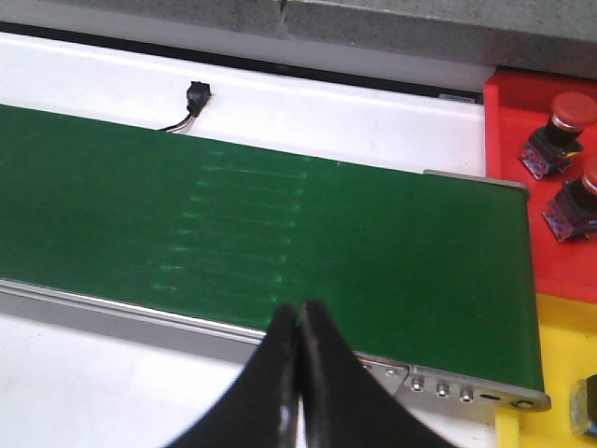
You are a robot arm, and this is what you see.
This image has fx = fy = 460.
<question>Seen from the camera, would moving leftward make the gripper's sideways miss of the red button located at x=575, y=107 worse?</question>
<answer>yes</answer>
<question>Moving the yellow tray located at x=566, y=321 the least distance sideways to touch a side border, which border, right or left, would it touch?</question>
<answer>right</answer>
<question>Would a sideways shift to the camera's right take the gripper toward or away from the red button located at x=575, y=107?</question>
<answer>toward</answer>
